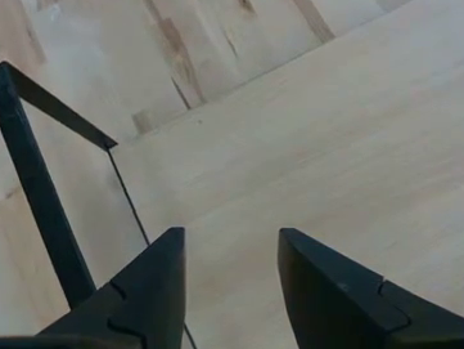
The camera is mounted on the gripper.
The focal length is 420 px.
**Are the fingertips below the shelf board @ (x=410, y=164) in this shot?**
Yes.

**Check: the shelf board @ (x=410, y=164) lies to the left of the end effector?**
no

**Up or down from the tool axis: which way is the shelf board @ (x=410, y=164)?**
Go down.

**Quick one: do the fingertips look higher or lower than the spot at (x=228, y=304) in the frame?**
In the frame, the fingertips appear higher than the spot at (x=228, y=304).

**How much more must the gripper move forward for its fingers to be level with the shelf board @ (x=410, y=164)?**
I'd say 16.2 centimetres.

